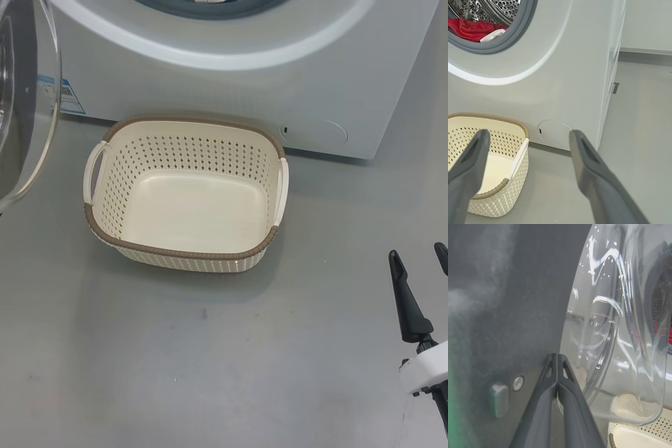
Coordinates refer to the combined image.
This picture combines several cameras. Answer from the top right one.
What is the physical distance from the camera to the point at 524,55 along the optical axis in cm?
46.0

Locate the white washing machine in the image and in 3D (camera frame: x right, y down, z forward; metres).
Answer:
[525,51], at (-0.078, -0.135, 0.454)

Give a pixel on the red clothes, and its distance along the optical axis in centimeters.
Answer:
(469, 28), 50.0 centimeters

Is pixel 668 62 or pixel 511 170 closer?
pixel 511 170

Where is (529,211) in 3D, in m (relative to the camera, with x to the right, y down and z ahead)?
(-0.069, 0.236, 0.457)

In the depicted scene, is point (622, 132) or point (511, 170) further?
point (622, 132)

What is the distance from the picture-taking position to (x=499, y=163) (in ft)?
1.885

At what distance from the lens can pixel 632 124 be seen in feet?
2.321

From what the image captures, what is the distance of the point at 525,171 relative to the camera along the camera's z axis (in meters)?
0.483

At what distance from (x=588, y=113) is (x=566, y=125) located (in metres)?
0.067

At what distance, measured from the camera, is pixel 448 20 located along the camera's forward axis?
479 millimetres

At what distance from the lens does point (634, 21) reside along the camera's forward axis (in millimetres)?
895

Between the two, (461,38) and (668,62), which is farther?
(668,62)

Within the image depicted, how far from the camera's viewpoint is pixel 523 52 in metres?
0.457

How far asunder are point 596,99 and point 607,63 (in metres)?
0.079

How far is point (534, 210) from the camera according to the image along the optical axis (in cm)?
45.9

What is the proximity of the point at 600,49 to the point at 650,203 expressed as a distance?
35.2 centimetres

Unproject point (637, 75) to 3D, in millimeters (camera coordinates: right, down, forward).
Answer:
(324, -157, 970)

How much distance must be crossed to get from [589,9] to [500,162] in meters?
0.440
